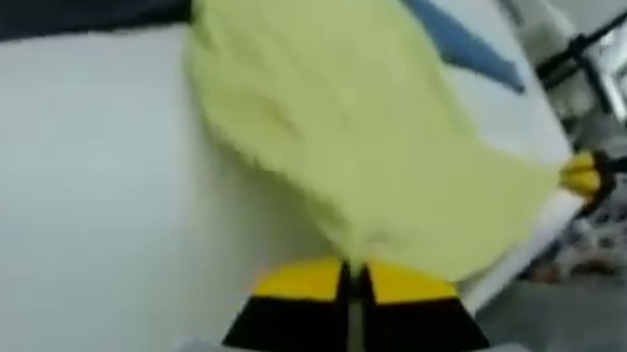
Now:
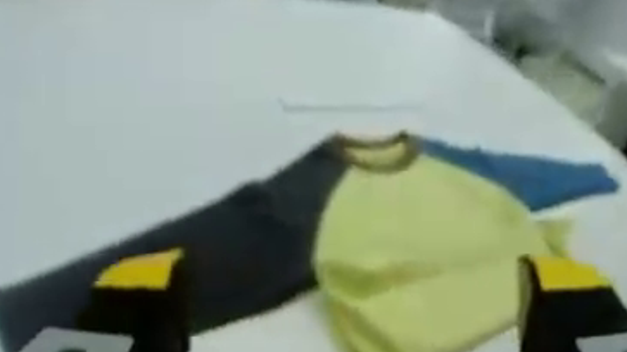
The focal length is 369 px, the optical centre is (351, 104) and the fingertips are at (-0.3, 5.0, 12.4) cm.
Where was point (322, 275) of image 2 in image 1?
[200, 10]
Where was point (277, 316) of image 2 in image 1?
[133, 38]
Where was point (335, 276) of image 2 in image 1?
[217, 18]
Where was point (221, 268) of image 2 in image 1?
out of view
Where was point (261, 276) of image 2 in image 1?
out of view
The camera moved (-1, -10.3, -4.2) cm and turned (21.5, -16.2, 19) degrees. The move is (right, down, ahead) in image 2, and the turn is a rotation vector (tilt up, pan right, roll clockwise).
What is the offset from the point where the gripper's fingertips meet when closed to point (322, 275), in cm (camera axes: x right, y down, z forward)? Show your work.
Match in image 1: (200, 10)
Lens distortion: too large to triangulate
Depth by eye ~ 30.5 cm
Right of the camera ~ -2.7 cm
Down from the camera ~ 15.3 cm
Offset = (right, down, depth) - fingertips = (-2.7, 15.3, 30.5) - (-0.3, 5.0, 12.4) = (-2.4, 10.3, 18.1) cm
If I closed now, would that point be between the fingertips? no
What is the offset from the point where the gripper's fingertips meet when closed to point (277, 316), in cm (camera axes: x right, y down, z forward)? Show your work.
Match in image 1: (133, 38)
Lens distortion: too large to triangulate
Depth by eye ~ 27.3 cm
Right of the camera ~ -6.4 cm
Down from the camera ~ 18.2 cm
Offset = (right, down, depth) - fingertips = (-6.4, 18.2, 27.3) - (-0.3, 5.0, 12.4) = (-6.1, 13.2, 14.9) cm
If I closed now, would that point be between the fingertips? no
